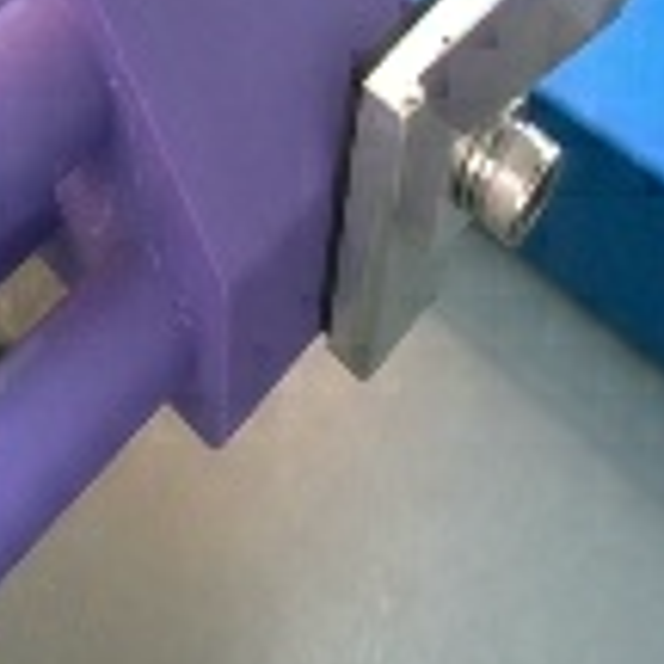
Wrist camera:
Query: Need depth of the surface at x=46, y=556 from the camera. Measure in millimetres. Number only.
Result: 255
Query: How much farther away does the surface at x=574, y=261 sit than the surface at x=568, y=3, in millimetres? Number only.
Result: 208
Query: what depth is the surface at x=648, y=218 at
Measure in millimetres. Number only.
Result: 284
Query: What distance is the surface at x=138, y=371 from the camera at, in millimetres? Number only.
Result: 115
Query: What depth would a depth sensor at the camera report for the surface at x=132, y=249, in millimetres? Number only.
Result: 117
